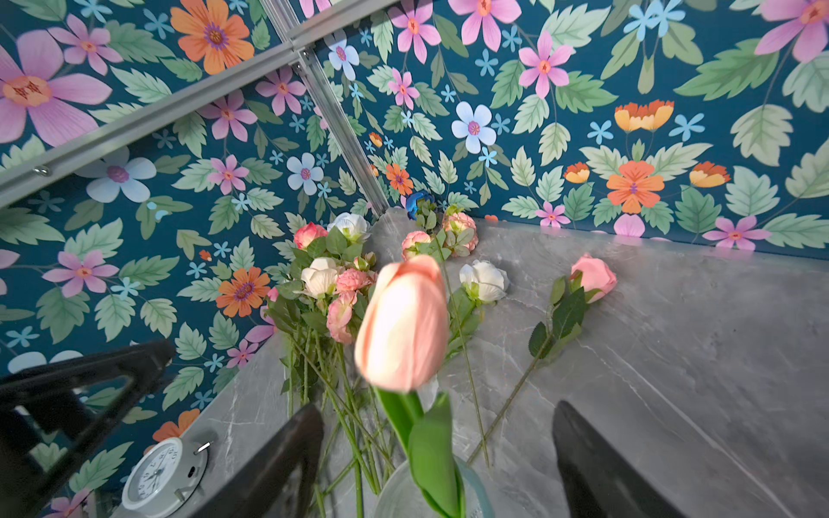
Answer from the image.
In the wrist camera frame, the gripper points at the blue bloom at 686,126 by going up.
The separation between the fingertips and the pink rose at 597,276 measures 36.9 cm.
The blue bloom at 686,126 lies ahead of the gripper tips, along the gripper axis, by 31.9 cm.
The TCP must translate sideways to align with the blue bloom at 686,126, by 31.1 cm to the right.
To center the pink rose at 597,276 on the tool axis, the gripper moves 22.3 cm to the right and 11.1 cm down.
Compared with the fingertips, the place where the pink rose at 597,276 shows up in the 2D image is higher.
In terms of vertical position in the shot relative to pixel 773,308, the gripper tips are further down.
